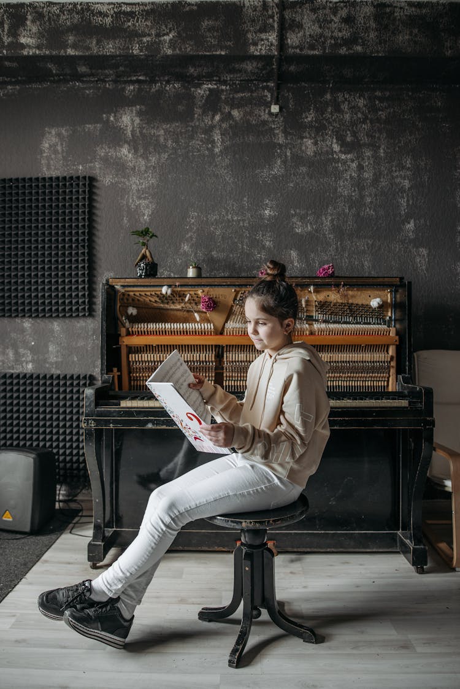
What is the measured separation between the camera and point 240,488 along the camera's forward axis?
6.64ft

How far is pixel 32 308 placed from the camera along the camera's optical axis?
4086mm

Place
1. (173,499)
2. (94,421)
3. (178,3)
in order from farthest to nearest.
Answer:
(178,3)
(94,421)
(173,499)

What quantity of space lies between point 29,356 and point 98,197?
142cm

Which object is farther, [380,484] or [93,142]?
[93,142]

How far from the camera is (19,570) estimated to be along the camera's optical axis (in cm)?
293

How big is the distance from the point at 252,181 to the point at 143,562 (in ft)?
9.71

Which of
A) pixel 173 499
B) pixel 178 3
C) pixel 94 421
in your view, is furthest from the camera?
pixel 178 3

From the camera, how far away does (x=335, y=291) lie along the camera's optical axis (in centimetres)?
333

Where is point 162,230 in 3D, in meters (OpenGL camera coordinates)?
(-0.54, 0.92, -4.01)

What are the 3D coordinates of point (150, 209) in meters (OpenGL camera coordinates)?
(-0.64, 1.09, -4.01)

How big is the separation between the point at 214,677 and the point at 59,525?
1.96 metres

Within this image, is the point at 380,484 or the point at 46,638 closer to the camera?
the point at 46,638

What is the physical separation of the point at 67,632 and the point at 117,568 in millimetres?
587

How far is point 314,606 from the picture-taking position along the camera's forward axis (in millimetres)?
2592

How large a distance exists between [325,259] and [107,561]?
2.68 m

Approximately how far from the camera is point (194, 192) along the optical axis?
399 cm

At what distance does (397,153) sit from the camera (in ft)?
12.9

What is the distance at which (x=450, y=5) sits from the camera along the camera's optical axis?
11.6 ft

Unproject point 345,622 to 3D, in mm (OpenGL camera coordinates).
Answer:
(566, -1368, -2451)

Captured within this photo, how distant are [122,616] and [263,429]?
105cm

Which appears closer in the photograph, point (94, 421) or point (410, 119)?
point (94, 421)

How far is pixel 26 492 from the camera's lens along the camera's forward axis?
3.43m
